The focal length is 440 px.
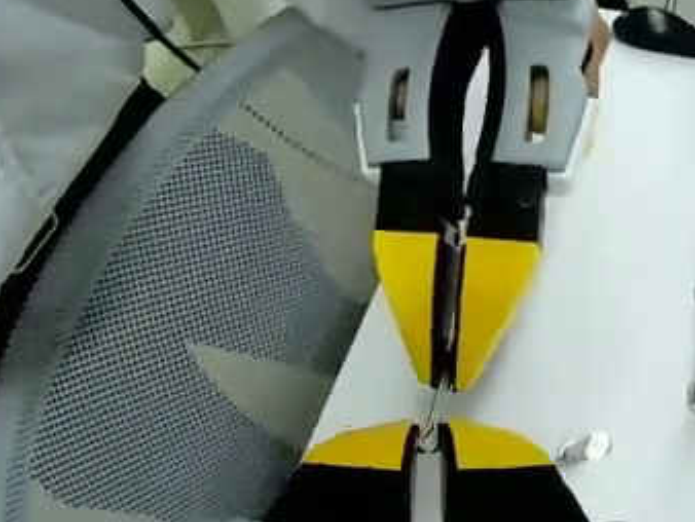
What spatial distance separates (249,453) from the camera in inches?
10.88

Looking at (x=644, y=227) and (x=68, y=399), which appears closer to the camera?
(x=68, y=399)

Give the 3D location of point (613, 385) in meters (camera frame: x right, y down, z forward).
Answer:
(0.149, 0.075, 0.208)

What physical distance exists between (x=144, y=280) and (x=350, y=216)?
172 millimetres

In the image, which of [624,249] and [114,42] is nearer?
[114,42]

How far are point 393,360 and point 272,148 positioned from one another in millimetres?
159

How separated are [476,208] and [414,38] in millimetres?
64

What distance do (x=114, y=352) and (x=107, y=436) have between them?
0.050 metres

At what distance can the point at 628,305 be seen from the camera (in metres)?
0.228

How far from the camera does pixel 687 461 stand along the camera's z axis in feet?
0.553

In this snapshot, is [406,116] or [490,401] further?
[490,401]

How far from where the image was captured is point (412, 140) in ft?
0.429

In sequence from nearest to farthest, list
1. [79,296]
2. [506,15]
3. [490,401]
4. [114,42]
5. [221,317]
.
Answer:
[506,15] < [114,42] < [79,296] < [490,401] < [221,317]

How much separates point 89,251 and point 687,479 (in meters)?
0.354

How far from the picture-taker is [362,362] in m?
0.271

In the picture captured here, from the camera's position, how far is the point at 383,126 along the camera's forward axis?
0.445ft

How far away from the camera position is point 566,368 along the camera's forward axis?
0.735ft

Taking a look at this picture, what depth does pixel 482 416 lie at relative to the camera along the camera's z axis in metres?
0.227

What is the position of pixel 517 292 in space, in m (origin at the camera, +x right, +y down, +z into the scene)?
(0.046, 0.009, 0.113)

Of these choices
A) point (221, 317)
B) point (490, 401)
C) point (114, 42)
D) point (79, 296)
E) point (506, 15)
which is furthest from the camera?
point (221, 317)

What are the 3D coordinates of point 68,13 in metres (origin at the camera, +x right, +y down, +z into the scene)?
(-0.142, -0.114, 0.153)

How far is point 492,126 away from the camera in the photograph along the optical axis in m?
0.119
